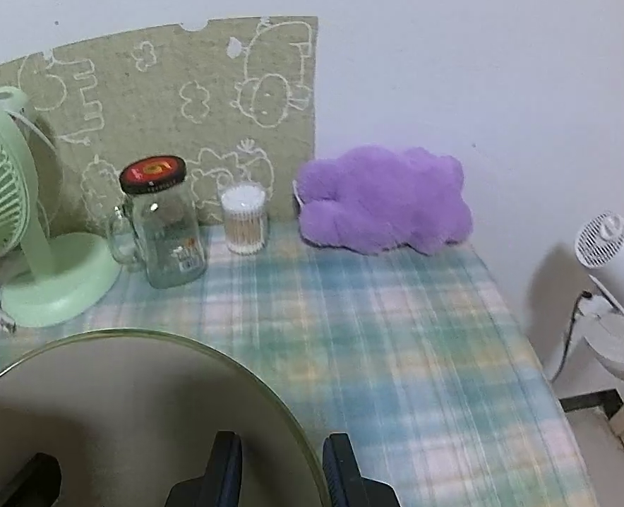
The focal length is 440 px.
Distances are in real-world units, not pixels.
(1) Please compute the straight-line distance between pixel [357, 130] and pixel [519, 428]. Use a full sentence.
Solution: The direct distance between pixel [357, 130] and pixel [519, 428] works out to 403 millimeters.
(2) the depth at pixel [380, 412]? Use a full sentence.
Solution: From the viewpoint of this photo, pixel [380, 412] is 367 millimeters away.
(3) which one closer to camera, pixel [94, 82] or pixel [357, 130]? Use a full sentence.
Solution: Out of pixel [94, 82] and pixel [357, 130], closest to the camera is pixel [94, 82].
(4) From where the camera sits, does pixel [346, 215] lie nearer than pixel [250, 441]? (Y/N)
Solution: N
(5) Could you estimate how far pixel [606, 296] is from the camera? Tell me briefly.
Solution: Pixel [606, 296] appears at a camera distance of 559 millimeters.
